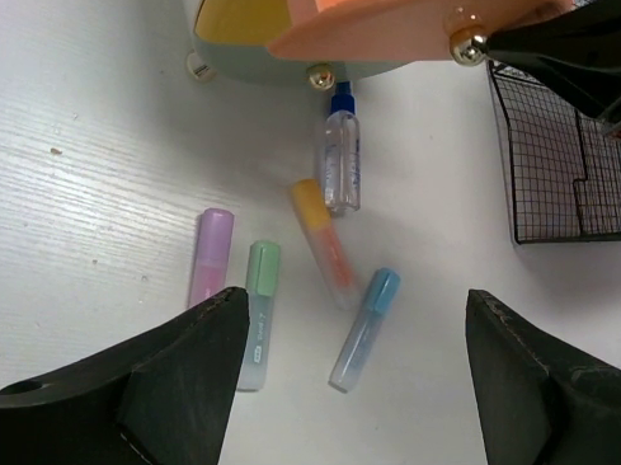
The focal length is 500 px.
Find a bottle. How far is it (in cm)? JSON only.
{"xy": [338, 151], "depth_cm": 45.2}
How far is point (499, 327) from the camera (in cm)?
11.0
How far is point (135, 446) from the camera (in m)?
0.081
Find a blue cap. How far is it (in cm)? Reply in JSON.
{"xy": [384, 287], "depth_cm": 46.6}
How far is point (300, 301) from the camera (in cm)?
43.1
